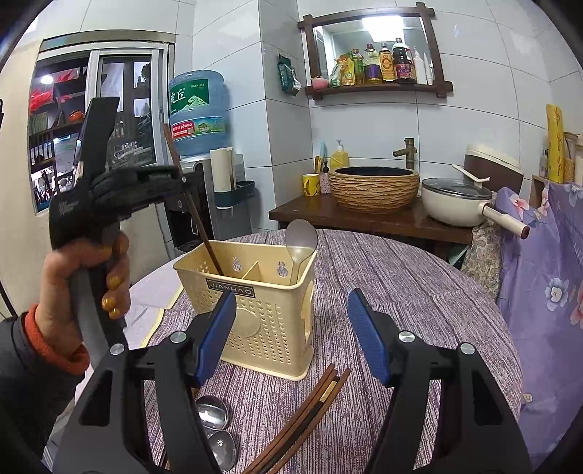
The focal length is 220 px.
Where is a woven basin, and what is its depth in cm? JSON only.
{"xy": [375, 190], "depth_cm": 70.8}
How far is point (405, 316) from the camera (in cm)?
31.0
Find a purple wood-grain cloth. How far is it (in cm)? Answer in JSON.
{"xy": [430, 298], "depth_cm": 33.2}
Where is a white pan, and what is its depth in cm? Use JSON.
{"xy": [458, 203], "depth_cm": 53.5}
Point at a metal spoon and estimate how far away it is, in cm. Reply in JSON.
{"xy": [300, 232], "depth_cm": 22.1}
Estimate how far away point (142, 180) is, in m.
0.127
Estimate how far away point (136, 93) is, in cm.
76.1
